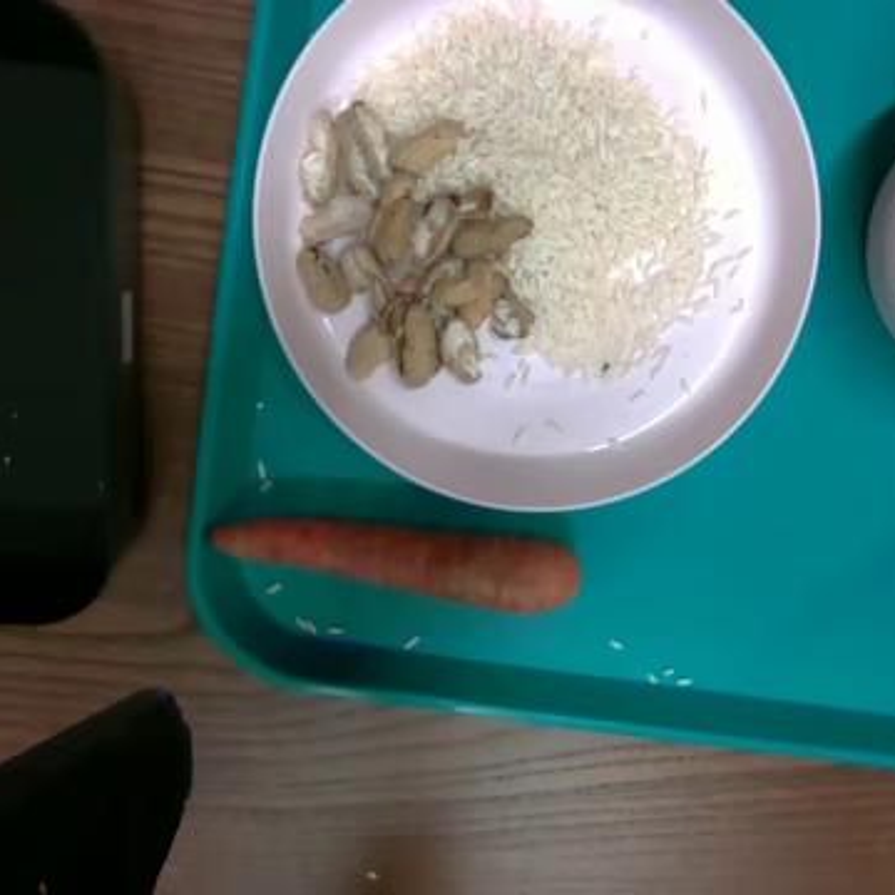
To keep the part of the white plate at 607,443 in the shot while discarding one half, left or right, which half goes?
left
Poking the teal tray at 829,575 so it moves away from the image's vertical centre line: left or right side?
left
